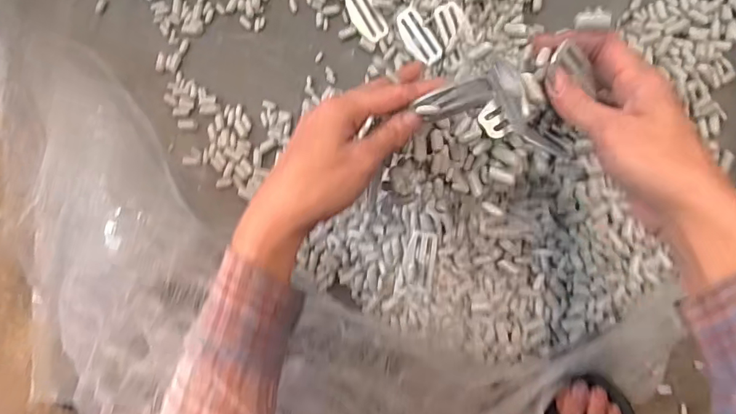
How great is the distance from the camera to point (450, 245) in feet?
1.482

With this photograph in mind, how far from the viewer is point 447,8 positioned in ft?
1.594

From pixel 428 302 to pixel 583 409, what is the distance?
6.64 inches

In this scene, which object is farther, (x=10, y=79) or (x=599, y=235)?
(x=10, y=79)

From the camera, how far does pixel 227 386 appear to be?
0.845 ft

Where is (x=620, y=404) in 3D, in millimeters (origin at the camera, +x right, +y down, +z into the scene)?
(234, 183, 458)

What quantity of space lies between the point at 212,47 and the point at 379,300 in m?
0.333

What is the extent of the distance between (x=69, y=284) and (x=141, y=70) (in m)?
0.243

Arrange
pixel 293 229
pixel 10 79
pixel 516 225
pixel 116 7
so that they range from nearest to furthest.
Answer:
pixel 293 229
pixel 516 225
pixel 10 79
pixel 116 7

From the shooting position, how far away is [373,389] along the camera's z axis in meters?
0.392

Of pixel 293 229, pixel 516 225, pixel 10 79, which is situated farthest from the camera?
pixel 10 79

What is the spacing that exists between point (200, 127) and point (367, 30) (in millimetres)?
208

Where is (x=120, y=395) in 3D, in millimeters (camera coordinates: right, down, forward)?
(-187, 142, 373)

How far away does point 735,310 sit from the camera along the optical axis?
243 millimetres

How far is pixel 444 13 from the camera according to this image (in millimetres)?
487

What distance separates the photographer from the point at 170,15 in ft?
1.832

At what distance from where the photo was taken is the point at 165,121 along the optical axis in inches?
21.21

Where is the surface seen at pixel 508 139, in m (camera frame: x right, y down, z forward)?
(0.099, -0.048, 0.350)

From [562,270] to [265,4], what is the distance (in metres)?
0.417

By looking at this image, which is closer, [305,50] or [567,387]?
[567,387]

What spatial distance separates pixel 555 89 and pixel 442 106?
0.223 ft

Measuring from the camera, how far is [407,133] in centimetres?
31.7

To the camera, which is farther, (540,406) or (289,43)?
(289,43)
